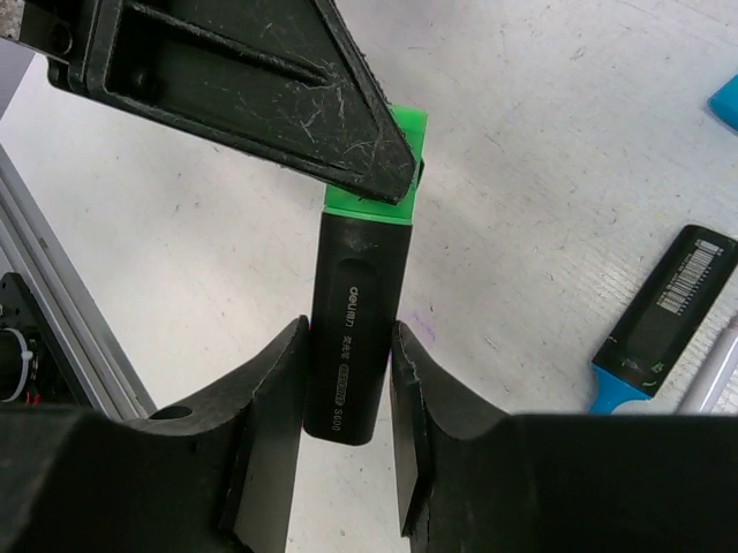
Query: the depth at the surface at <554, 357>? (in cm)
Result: 21.9 cm, roughly.
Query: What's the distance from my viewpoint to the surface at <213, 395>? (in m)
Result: 0.086 m.
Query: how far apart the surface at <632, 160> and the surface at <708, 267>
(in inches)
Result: Straight line: 2.4 in.
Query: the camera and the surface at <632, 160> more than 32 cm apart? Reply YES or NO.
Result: NO
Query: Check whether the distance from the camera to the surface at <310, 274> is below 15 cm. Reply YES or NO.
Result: NO
